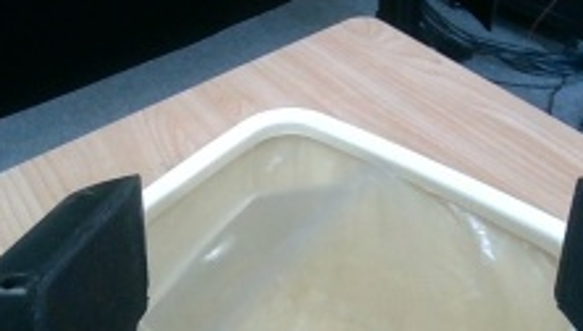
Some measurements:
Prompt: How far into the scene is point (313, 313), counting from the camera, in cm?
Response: about 31.3 cm

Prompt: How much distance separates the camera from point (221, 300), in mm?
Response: about 280 mm

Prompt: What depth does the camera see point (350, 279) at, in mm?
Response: about 287 mm

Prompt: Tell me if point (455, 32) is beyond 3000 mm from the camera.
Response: no

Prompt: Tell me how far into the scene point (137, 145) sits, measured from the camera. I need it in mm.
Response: about 470 mm

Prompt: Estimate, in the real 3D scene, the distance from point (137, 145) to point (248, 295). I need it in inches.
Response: about 8.8 in

